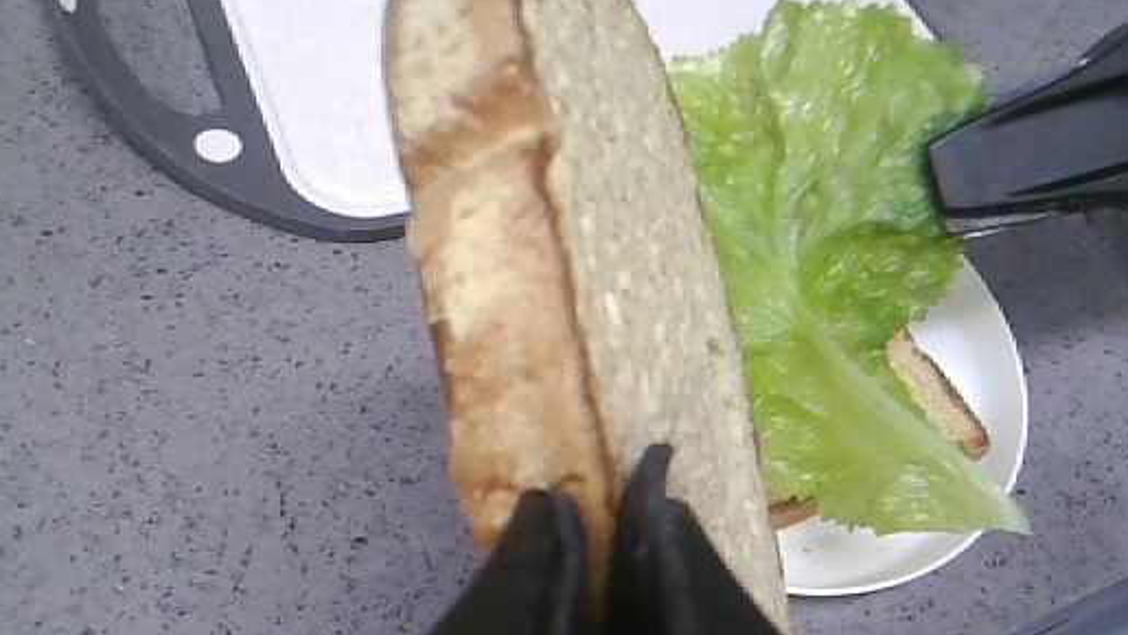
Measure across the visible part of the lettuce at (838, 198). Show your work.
Physical span: about 16.0 cm
Edges: (820, 4), (870, 527)
Span in pixels = sqrt((870 - 820)^2 + (527 - 4)^2) = 525 px
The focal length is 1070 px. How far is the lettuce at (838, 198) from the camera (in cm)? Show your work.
Depth = focal length * physical span / span in pixels = 1070 * 16.0 / 525 = 32.6 cm
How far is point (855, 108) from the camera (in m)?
0.33
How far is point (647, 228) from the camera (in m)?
0.15
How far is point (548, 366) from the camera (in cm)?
12.0
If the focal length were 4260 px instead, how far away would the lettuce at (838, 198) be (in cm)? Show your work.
Depth = focal length * physical span / span in pixels = 4260 * 16.0 / 525 = 129.8 cm
